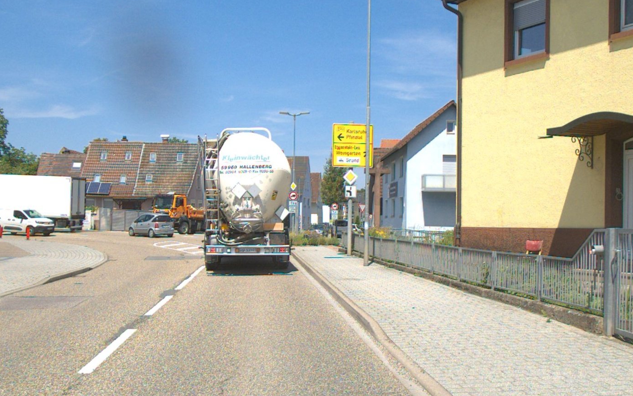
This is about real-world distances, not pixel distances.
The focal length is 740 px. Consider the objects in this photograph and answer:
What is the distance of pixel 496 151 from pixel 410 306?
7.09 metres

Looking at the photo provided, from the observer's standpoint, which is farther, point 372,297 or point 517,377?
point 372,297

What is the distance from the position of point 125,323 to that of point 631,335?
6787 mm

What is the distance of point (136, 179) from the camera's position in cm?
7063

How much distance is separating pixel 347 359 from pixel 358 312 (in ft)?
10.8

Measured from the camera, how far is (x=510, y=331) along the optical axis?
940 centimetres

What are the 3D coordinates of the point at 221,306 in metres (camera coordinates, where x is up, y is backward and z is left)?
(-1.84, -13.12, 1.71)

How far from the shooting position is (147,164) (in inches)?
2829

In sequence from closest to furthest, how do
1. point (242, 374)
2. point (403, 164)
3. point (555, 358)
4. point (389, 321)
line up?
point (242, 374), point (555, 358), point (389, 321), point (403, 164)

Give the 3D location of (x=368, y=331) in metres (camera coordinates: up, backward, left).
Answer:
(-1.75, -10.15, -0.71)

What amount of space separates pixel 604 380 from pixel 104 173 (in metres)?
68.0

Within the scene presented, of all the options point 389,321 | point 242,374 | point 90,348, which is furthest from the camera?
point 389,321

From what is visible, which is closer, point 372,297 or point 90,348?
point 90,348

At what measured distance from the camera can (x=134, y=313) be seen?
12.0 m

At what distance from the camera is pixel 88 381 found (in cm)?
695

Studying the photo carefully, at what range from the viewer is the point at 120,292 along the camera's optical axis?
1541 cm

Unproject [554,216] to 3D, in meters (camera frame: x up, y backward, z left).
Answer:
(-0.40, -16.36, -5.18)

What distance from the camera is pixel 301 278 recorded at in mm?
19042

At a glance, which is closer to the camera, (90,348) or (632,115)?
(90,348)

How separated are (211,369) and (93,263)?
1929 cm

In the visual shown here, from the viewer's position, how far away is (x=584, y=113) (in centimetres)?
1571

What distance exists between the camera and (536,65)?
1687 centimetres

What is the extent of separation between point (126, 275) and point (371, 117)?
8343 millimetres
